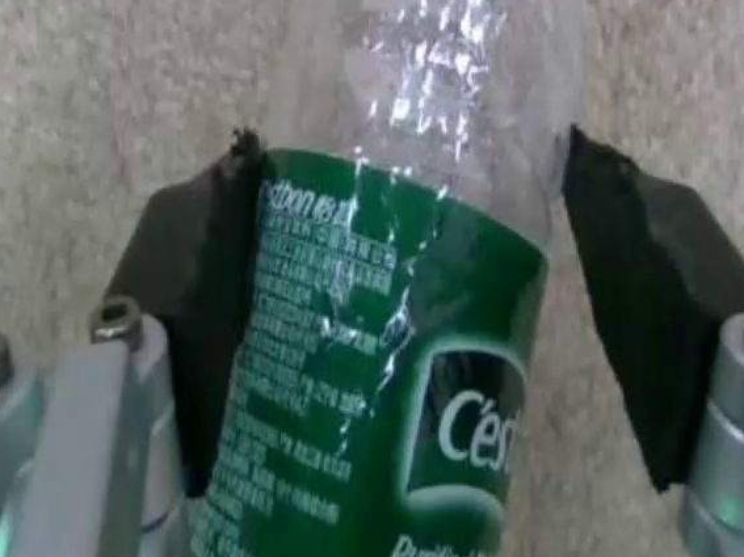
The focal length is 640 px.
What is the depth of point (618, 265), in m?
0.109
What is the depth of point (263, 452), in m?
0.102
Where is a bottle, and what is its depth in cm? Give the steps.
Location: (427, 91)
Opposite edges: (266, 135), (556, 189)
Apparent span = sqrt((556 - 266)^2 + (189 - 135)^2) = 295 px
Real span ≈ 5.5 cm
Depth = focal length * real span / apparent span = 640 * 5.5 / 295 = 11.9 cm
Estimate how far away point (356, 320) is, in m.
0.101
